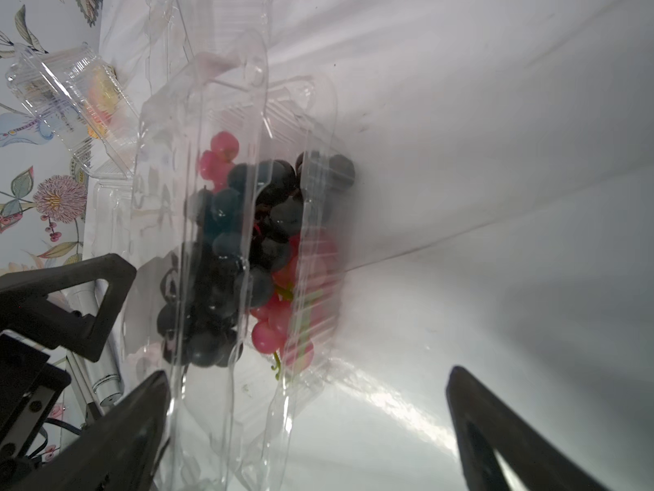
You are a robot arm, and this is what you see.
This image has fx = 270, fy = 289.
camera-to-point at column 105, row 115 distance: 39.1 centimetres
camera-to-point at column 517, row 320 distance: 11.8 centimetres
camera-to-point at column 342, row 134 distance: 16.4 centimetres
